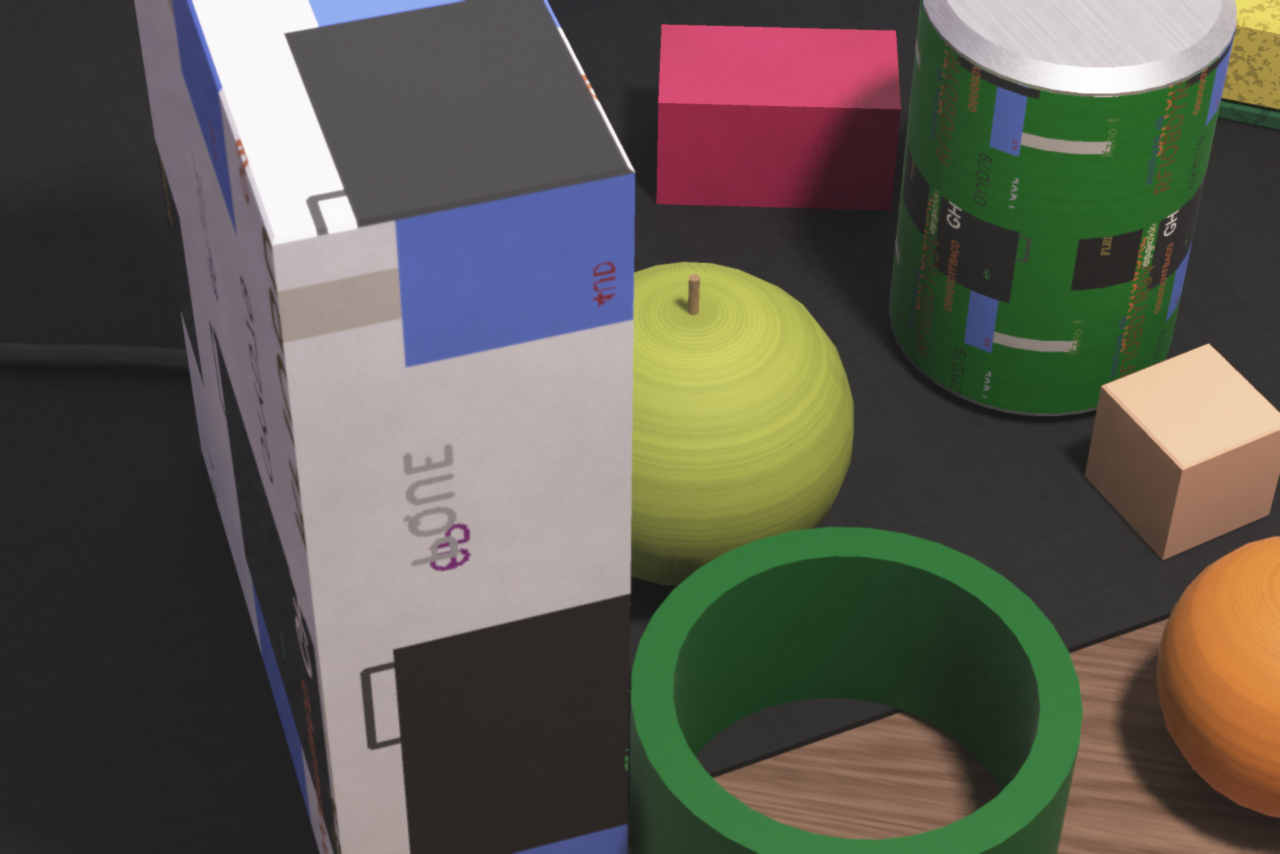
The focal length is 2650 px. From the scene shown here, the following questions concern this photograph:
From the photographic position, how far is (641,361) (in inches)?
23.21

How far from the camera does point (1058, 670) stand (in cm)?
55.3

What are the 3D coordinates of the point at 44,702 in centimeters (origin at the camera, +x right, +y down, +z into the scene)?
(-13.6, 6.3, 60.6)

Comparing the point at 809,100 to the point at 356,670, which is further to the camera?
the point at 809,100

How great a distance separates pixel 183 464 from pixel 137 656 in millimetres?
63

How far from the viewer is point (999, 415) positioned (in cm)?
67.6

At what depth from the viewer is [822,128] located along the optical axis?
0.715m

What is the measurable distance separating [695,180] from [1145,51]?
0.528 feet

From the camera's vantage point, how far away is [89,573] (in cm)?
63.4

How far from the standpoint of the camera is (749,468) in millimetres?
587

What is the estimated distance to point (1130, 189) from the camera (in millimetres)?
621

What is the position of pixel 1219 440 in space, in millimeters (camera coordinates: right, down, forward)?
(137, 3, 624)

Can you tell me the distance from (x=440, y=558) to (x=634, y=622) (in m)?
0.156

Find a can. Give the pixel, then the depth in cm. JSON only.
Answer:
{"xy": [1052, 191], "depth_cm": 62.0}

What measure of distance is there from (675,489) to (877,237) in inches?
6.47

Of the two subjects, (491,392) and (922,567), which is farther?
(922,567)

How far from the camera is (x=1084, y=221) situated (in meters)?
0.625

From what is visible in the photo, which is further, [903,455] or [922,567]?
[903,455]
